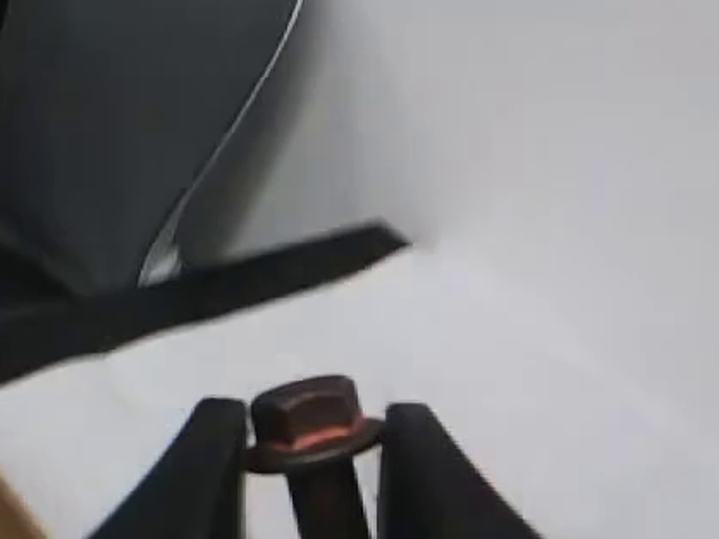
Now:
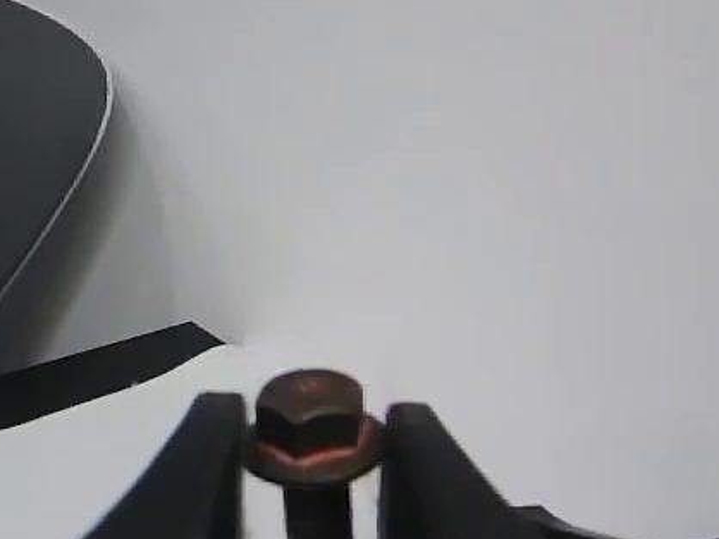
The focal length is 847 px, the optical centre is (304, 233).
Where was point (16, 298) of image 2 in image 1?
[211, 187]
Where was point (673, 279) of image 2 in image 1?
out of view
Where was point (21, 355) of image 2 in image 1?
[215, 240]
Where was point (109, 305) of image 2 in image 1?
[302, 199]
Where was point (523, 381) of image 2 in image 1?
out of view
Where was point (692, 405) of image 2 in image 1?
out of view
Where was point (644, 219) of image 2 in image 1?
out of view
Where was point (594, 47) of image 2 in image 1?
out of view
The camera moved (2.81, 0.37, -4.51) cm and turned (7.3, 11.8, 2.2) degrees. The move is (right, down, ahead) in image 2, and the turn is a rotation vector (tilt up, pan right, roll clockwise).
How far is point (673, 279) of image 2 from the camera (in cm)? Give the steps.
Same point in image 1: out of view, so can't triangulate
Depth by eye ≈ 66.4 cm
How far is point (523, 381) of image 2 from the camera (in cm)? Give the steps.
Same point in image 1: out of view, so can't triangulate
Depth by eye ≈ 74.1 cm
